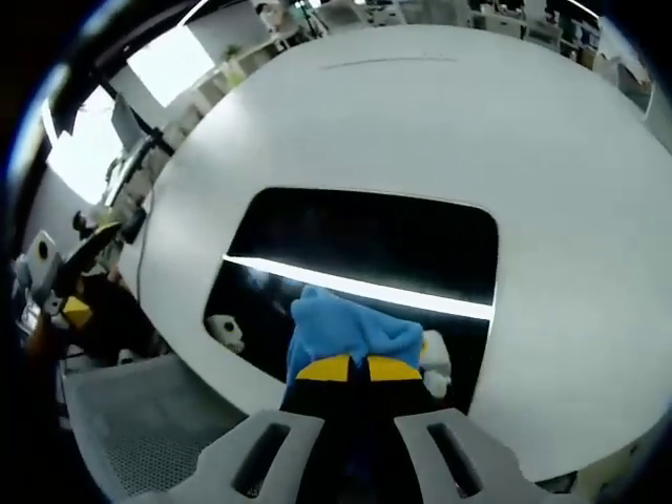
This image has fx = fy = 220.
Depth estimate for the surface at (303, 154), please. (Unit: cm)
=> 23.0
For this image, determine the depth of the surface at (454, 160). (Unit: cm)
=> 17.0
Check if the surface at (205, 307) is closer to camera than the surface at (414, 298). Return a boolean.
=> False
